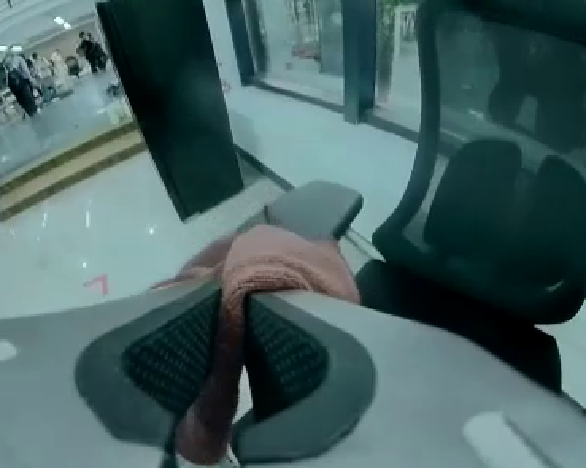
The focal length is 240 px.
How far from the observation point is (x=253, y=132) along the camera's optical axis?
1.21m

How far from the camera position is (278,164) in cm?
120.5

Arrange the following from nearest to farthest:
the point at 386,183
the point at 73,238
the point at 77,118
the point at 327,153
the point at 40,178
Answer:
the point at 386,183
the point at 327,153
the point at 73,238
the point at 40,178
the point at 77,118

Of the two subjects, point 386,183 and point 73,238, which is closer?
point 386,183

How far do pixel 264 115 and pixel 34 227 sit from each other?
189.3 cm

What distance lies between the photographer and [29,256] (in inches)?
41.12

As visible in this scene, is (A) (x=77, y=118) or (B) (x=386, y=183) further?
(A) (x=77, y=118)

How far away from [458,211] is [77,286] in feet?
5.10

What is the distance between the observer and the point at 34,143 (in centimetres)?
164.8

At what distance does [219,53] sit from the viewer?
46.39 inches

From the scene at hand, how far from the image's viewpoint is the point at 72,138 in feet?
5.31

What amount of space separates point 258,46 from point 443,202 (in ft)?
4.98

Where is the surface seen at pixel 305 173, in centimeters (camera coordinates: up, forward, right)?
(26.6, 106.3, 6.2)

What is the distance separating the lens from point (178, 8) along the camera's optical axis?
1.760ft

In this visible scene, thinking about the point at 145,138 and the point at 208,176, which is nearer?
the point at 145,138

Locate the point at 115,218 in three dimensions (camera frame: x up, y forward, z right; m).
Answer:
(0.041, 1.269, -1.108)

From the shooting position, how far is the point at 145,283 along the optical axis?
1024 mm

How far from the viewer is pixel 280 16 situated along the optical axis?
3.189 feet

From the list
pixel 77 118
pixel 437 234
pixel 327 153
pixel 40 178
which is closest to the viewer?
pixel 437 234

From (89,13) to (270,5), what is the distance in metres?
6.63

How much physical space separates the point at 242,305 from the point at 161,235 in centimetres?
127.6

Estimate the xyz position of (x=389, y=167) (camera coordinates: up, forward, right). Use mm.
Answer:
(215, 809, 342)

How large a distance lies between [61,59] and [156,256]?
636.5cm
